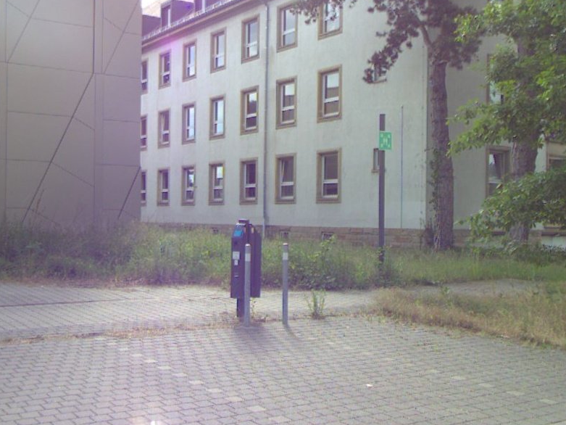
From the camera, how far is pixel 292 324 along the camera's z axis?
9.80 m

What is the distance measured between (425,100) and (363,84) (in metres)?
3.17

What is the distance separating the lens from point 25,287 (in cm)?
1190

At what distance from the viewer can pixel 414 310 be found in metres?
11.1

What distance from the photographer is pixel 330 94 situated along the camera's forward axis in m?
31.7

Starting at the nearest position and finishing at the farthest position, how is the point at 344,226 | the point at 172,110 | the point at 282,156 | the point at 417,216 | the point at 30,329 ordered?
1. the point at 30,329
2. the point at 417,216
3. the point at 344,226
4. the point at 282,156
5. the point at 172,110

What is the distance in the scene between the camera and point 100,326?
29.0 ft

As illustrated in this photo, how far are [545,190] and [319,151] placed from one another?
2129 cm

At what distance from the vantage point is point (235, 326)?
9567 mm

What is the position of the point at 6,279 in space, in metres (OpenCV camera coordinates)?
(-5.13, 1.20, 12.66)

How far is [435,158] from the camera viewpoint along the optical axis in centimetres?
2359

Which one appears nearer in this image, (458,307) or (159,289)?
(458,307)

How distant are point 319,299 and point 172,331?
3.39 m

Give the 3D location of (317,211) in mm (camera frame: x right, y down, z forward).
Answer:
(1397, -30, 31981)

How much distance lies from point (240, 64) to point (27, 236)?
23.5 meters

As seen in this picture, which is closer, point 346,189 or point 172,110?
point 346,189

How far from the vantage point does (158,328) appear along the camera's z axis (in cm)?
896

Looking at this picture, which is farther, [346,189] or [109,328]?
[346,189]

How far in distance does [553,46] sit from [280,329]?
5944 millimetres

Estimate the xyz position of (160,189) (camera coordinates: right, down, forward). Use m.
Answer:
(-7.67, -1.36, 43.81)

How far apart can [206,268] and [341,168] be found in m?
17.0

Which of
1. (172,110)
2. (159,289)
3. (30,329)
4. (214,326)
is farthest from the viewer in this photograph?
(172,110)

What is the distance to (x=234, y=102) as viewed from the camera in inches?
1453
